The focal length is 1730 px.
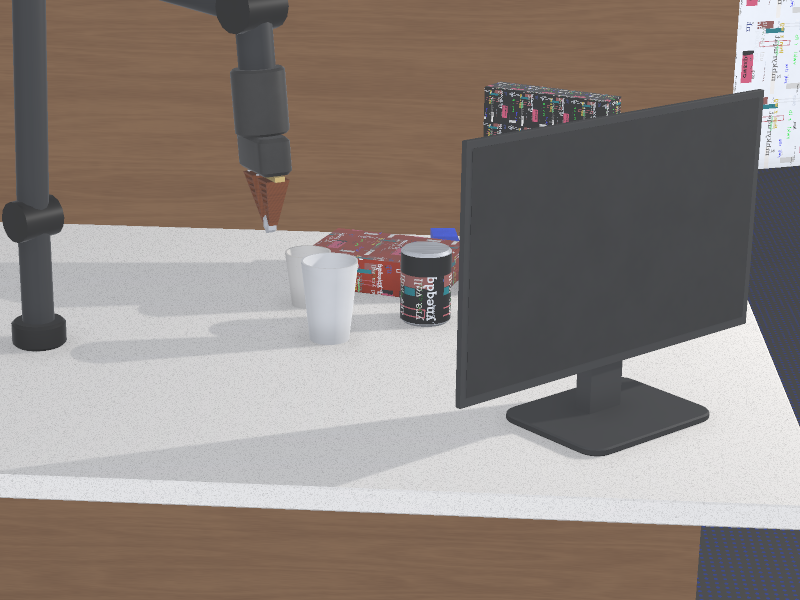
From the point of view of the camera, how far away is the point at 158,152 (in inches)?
121.52

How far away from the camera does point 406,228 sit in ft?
10.170

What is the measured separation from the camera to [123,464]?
201.9 centimetres

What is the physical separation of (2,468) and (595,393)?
72.4 centimetres

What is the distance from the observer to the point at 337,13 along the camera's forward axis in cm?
299.0

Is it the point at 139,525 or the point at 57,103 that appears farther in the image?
the point at 139,525

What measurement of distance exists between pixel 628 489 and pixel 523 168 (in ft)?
1.259

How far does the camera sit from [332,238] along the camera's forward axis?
9.013 ft

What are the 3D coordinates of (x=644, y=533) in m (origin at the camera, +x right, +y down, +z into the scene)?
(0.458, 0.438, 3.251)

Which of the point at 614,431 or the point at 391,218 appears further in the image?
the point at 391,218

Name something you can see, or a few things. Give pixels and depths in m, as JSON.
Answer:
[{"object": "monitor", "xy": [603, 261], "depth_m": 2.094}, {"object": "cup", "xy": [329, 295], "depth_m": 2.397}]

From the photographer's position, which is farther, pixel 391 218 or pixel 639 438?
pixel 391 218

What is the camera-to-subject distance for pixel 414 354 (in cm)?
239.5

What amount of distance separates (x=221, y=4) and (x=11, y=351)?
66.8cm

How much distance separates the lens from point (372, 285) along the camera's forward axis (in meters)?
2.648

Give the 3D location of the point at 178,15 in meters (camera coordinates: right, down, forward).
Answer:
(-0.384, -0.494, 3.009)

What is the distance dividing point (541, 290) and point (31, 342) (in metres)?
0.756

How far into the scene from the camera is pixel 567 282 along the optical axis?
2.062 m
